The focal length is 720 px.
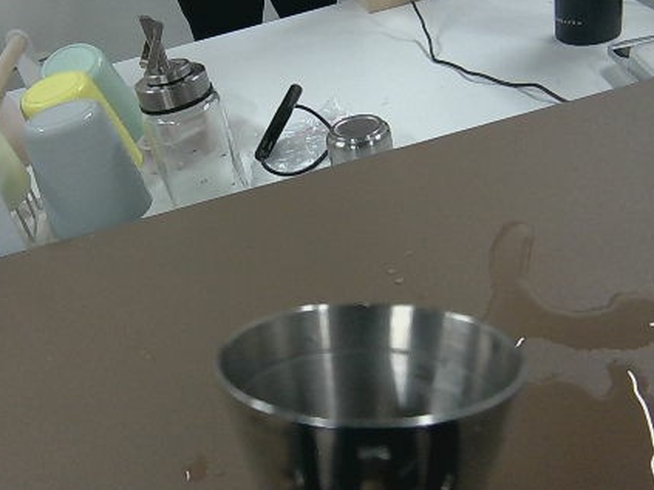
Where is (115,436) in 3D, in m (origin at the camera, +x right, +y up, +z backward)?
(-0.092, -0.083, -0.312)

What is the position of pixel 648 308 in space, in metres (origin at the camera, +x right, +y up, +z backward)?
(0.137, -0.027, -0.313)

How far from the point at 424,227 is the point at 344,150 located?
233 millimetres

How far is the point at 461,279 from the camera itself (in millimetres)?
352

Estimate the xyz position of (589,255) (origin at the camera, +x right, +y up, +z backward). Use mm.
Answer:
(125, -5, -348)

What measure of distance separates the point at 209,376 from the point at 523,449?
14.1cm

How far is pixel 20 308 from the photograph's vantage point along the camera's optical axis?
0.403 m

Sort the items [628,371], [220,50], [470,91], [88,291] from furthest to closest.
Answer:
[220,50]
[470,91]
[88,291]
[628,371]

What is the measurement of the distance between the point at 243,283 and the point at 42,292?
0.123 metres

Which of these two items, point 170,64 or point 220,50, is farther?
point 220,50

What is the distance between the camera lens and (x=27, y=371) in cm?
35.8

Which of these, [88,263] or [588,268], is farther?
[88,263]

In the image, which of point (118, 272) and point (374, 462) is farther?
point (118, 272)

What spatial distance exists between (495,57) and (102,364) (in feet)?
2.020

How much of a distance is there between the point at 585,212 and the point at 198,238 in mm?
217

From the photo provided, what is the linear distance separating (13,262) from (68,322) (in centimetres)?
9.0

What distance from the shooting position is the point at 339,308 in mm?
230

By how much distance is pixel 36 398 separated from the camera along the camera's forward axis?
0.341 metres

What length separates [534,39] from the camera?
83.5 centimetres

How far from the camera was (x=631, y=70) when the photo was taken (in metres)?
0.672

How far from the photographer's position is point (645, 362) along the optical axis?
0.952 ft

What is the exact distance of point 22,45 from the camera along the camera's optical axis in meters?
0.614

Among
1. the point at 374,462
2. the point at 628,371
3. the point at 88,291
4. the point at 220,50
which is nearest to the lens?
the point at 374,462
